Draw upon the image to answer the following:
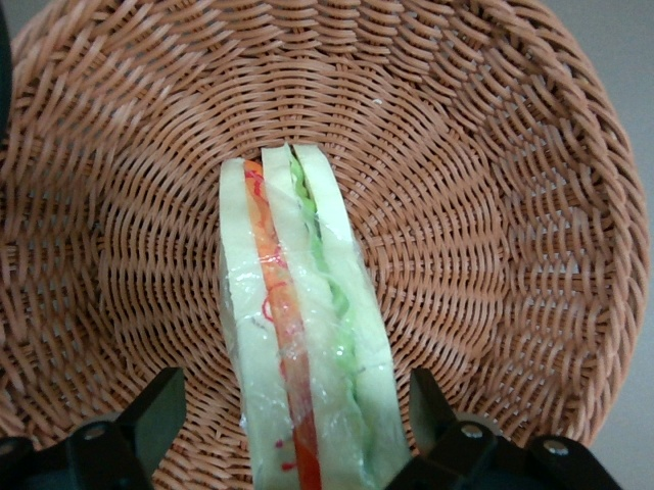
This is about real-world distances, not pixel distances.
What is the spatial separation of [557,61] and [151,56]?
0.558ft

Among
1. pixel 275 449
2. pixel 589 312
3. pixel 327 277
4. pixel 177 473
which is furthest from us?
pixel 177 473

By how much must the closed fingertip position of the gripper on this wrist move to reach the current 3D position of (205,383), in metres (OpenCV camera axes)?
(-0.054, 0.019, 0.047)

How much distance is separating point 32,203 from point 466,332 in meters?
0.218

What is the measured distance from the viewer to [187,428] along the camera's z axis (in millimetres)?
213

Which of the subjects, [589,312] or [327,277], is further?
[589,312]

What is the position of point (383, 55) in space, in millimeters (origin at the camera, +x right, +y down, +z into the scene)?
(26, -94, 190)

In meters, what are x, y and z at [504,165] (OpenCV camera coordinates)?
(0.087, -0.042, 0.196)

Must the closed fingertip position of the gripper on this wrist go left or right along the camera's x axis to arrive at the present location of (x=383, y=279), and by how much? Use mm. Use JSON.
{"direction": "right", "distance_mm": 40}

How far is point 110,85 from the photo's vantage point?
17.5cm

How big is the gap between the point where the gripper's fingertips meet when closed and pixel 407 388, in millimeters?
77

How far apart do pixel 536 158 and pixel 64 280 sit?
23.4 cm

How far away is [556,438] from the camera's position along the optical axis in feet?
0.334

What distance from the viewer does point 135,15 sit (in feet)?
0.524

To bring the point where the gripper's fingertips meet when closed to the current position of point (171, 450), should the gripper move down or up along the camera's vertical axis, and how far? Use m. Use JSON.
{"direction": "down", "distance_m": 0.051}

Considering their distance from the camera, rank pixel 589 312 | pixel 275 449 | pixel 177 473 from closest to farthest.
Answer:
pixel 275 449, pixel 589 312, pixel 177 473

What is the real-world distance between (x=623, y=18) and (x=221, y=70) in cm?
21.5

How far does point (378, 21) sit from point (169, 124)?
0.111 meters

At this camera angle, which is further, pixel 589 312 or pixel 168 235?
pixel 168 235

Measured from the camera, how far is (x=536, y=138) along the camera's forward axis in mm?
177

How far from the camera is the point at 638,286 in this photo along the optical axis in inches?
6.50

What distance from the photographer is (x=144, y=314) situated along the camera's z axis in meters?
0.208

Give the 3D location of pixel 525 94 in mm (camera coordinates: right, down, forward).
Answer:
(85, -67, 170)

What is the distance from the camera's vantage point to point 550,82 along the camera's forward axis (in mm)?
160

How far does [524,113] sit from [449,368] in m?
0.131

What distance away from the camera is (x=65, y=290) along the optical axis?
0.643 feet
